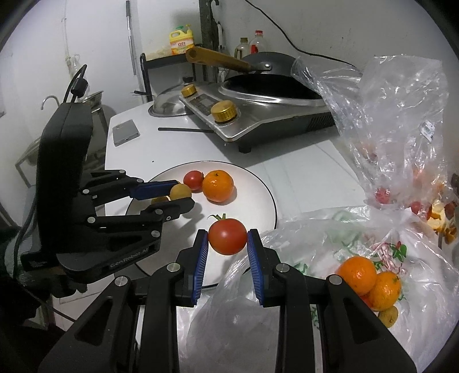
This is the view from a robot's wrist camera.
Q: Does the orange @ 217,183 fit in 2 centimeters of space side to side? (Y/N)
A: N
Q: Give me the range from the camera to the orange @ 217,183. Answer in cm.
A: Approximately 21.2 centimeters.
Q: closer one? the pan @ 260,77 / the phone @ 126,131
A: Pretty sure it's the pan.
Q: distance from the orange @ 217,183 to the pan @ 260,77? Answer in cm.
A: Best guess: 32.7 centimeters.
